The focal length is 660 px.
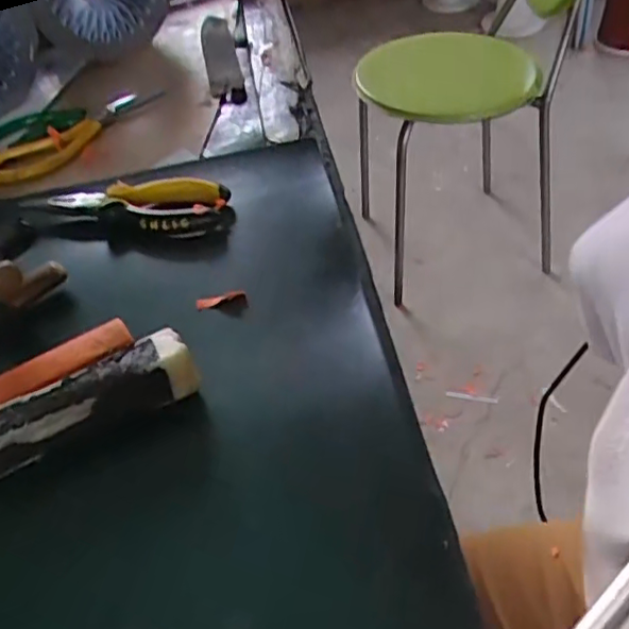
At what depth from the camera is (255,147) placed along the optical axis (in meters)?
0.550

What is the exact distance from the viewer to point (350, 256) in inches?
17.81

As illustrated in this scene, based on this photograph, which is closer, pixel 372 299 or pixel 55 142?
pixel 372 299

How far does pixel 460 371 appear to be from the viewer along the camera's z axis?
139.0 cm

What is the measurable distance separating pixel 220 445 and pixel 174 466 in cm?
2.6

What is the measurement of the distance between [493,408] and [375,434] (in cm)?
105.1

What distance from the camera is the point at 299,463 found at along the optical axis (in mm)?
345

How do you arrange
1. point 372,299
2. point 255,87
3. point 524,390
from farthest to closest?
point 524,390 > point 255,87 > point 372,299

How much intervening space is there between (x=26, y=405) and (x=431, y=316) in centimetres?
136.4

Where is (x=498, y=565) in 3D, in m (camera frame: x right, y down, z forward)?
(0.135, 0.184, 0.487)

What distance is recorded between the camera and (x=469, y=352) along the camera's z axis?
4.679ft

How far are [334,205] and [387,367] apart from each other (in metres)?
0.157

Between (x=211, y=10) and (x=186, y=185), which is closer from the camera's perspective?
(x=186, y=185)

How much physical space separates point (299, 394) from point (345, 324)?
59 mm

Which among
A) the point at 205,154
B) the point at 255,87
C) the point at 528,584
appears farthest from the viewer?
the point at 255,87

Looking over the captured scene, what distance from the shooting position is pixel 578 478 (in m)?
1.240

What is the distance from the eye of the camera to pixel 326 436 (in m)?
0.348

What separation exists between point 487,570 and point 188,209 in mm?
338

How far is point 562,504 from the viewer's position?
1249 mm

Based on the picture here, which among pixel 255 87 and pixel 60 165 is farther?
pixel 255 87

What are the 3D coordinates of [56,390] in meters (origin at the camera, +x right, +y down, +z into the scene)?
(-0.131, 0.039, 0.339)

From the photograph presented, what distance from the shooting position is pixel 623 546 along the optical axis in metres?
0.142

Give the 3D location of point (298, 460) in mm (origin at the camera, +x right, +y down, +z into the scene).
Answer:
(-9, 76, 346)
